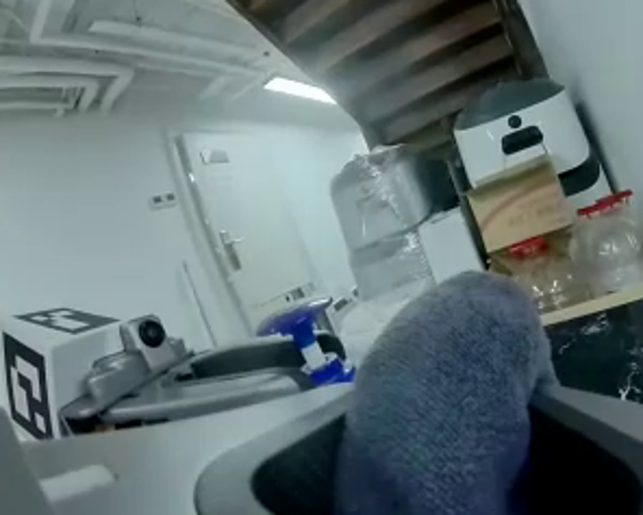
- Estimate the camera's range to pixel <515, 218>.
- approximately 0.90 metres
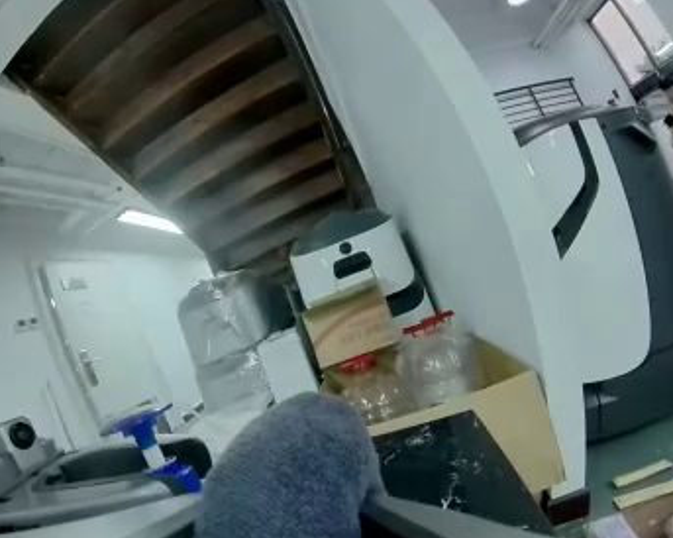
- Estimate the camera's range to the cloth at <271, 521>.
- approximately 0.05 metres
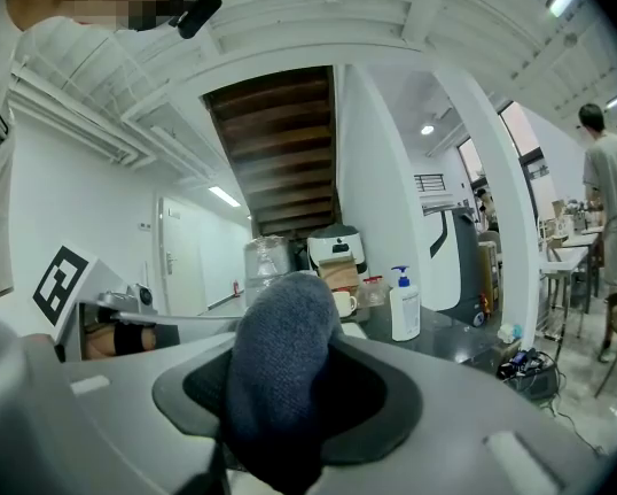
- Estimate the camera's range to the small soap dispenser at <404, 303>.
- approximately 0.42 metres
